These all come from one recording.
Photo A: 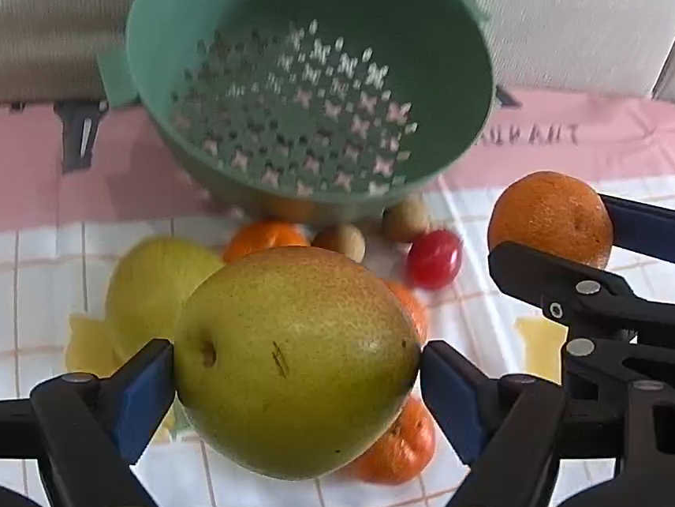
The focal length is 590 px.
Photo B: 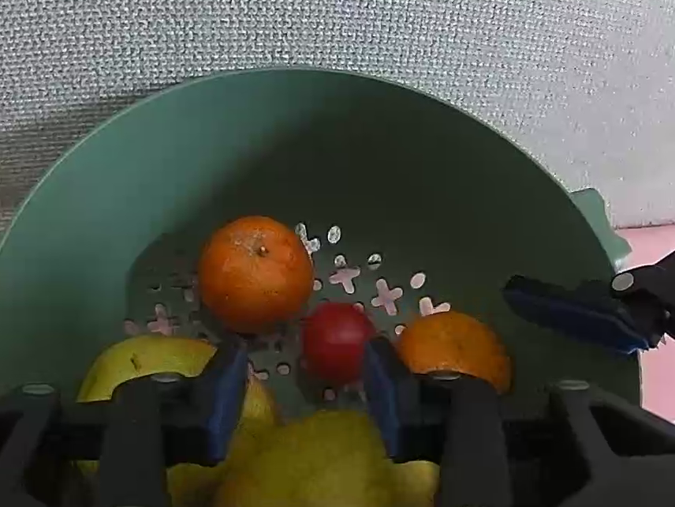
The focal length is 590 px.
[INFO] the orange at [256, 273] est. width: 44 mm.
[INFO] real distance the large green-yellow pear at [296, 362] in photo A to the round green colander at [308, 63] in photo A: 299 mm.
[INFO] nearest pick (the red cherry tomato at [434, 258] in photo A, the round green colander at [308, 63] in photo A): The red cherry tomato.
